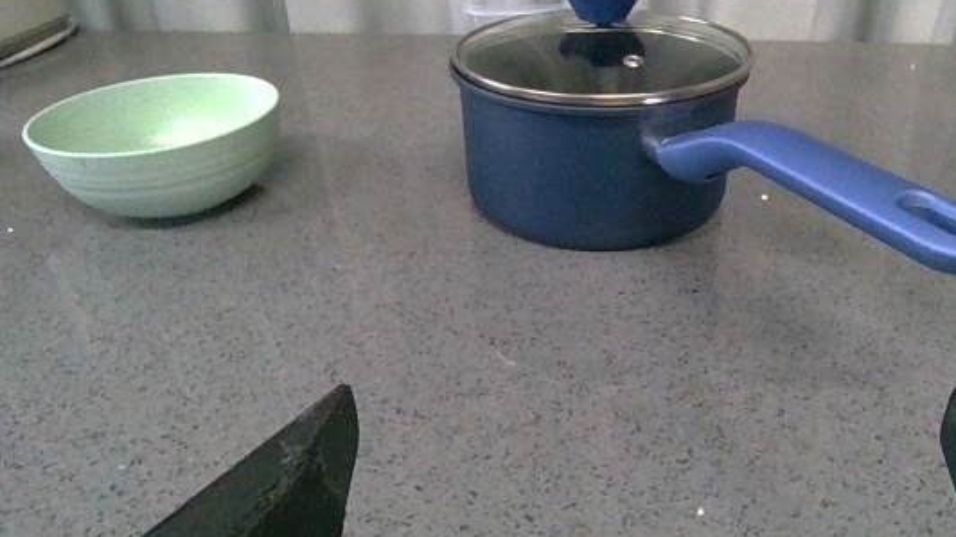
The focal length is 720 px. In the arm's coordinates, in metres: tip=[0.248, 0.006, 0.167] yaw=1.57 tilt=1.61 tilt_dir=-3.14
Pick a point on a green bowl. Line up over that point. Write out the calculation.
Green bowl: at (117, 164)
Where the gripper would land: below the picture
Offset right in the picture ≈ -0.250 m
Offset up in the picture ≈ 0.266 m
Picture right, in the arm's axes = (cos(yaw), sin(yaw)) = (cos(1.57), sin(1.57)) = (0.001, 1.000)
Picture up, in the arm's axes = (-sin(yaw), cos(yaw)) = (-1.000, 0.001)
Move = offset right × picture right + offset up × picture up = -0.250 × (0.001, 1.000) + 0.266 × (-1.000, 0.001) = (-0.266, -0.250) m
New position = tip + move = (0.248, 0.006) + (-0.266, -0.250) = (-0.018, -0.244) m
Length of the move = √((-0.266)² + (-0.250)²) = 0.365 m
Lined up to begin with (within 0.02 m)? 0.365 ≥ 0.02, so no
